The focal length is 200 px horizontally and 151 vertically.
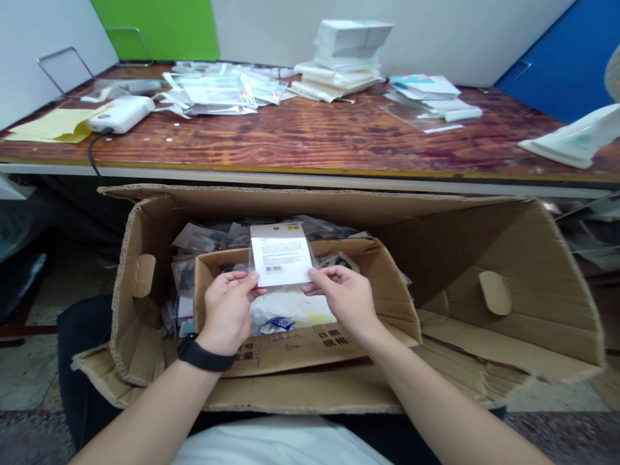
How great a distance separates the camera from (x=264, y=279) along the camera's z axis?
294 millimetres

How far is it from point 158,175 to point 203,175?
0.243 ft

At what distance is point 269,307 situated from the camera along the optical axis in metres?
0.422

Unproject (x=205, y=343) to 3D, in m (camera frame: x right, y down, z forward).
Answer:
(-0.109, 0.155, 0.195)

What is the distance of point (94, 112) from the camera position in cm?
28.0

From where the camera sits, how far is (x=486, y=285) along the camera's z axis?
1.355 ft

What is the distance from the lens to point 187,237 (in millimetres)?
476

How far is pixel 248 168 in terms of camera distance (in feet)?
1.068

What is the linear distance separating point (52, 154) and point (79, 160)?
43mm

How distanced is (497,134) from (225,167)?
56.6cm

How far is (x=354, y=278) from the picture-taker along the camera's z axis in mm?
287

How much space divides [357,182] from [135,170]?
38.1 cm

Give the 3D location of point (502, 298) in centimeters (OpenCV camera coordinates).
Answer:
(31.1, 14.5, 41.4)

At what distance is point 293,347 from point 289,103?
67.0cm

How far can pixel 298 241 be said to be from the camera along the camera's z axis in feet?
1.060

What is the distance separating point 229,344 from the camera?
20.7 centimetres

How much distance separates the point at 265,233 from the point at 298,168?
0.506 feet

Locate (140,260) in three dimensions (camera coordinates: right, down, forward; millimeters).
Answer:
(-273, 61, 279)
